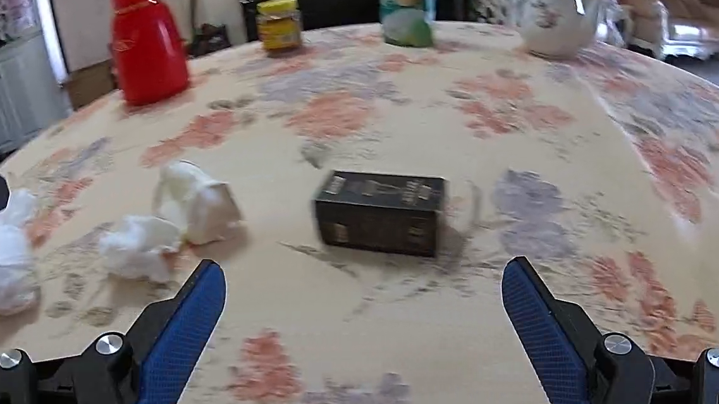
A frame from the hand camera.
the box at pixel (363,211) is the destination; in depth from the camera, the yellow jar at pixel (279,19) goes closer
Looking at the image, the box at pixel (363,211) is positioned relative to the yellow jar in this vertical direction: down.
